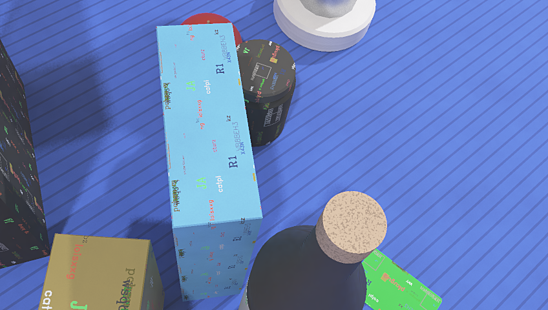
> Kindly provide the distance between the bottle located at x=318, y=259 and the jar located at x=265, y=88.
A. 3.0 inches
B. 10.5 inches
C. 5.6 inches
D. 19.9 inches
B
> Give the depth of the card located at x=395, y=287 relative to the camera.
A. 21.4 inches
B. 51.6 inches
C. 33.2 inches
D. 13.8 inches
A
> Does the box located at x=207, y=159 sit beyond the 26 inches mark from the camera?
A. Yes
B. No
B
> Measure the surface at x=322, y=177 to the box located at x=207, y=159, straight line.
A. 10.4 inches
B. 5.6 inches
C. 19.4 inches
A
> Compared with the jar located at x=265, y=88, is the bottle located at x=318, y=259 closer to the camera?
A. Yes
B. No
A
> Tell me the distance from the viewpoint to the surface at x=289, y=124.
A. 111.1 inches
B. 238.1 inches
C. 24.2 inches
D. 51.8 inches
C
> whether the surface at x=187, y=65 is farther from the viewer than the surface at x=346, y=45
A. Yes
B. No
B
